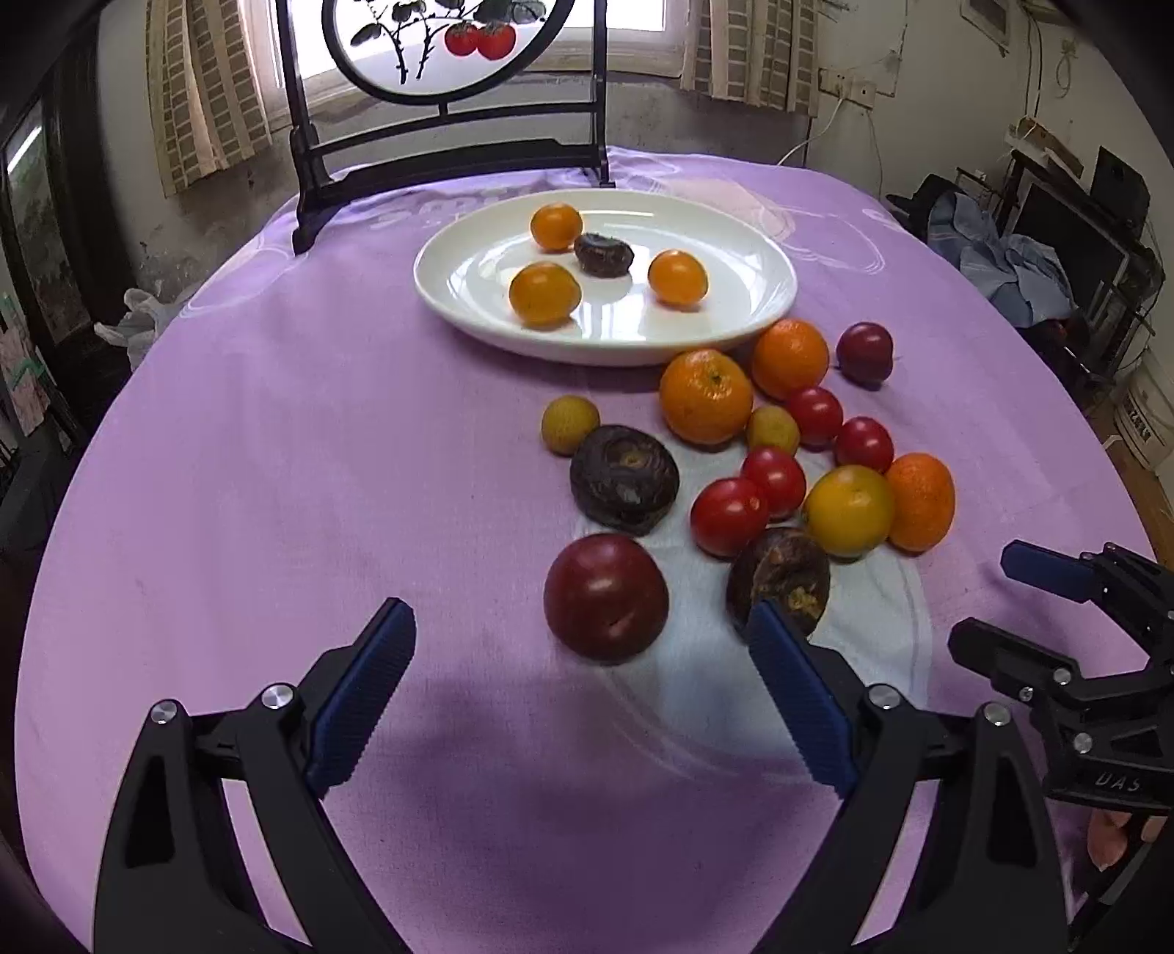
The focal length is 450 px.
### Compared to the purple cloth @ (312,452), is the orange fruit @ (706,395) more to the left or to the right in this photo?
Right

### To put the purple cloth @ (312,452) where the dark brown round fruit @ (605,597) is, should it go right or left in the photo?
Right

### which direction in depth does the white plate @ (467,266) travel to get to the orange fruit @ (706,395): farther from the camera or closer to it?
Closer

